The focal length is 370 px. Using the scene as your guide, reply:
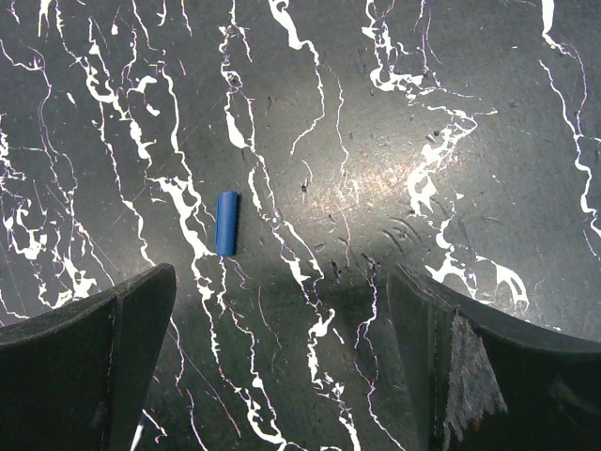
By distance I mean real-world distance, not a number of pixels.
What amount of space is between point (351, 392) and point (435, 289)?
14.8cm

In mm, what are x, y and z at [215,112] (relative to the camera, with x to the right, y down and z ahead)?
(-58, -79, 249)

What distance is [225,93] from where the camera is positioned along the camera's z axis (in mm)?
247

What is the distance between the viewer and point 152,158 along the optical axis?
10.16 inches

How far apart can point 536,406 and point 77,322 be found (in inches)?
3.69

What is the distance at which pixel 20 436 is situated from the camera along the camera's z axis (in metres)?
0.067

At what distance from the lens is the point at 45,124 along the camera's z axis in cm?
27.6

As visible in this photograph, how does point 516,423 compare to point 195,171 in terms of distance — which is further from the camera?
point 195,171

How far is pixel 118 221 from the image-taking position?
263mm

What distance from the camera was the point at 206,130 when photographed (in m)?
0.250

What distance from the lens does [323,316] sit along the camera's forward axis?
0.235 m

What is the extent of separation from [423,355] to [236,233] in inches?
6.36

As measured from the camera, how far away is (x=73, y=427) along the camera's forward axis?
0.080 meters

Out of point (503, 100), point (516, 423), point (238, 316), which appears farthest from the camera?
point (238, 316)

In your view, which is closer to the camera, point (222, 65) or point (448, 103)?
point (448, 103)

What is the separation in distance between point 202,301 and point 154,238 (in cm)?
5.6

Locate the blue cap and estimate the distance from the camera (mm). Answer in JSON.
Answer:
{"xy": [226, 224], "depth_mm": 237}

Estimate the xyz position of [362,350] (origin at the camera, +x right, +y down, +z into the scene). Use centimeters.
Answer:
(3.9, 7.6, 23.0)
